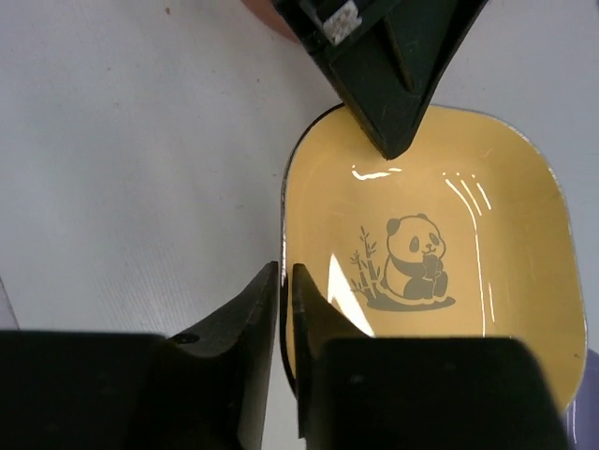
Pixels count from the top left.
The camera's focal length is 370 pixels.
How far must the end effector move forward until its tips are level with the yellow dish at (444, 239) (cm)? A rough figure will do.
4
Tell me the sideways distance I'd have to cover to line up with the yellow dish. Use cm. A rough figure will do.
right by 8
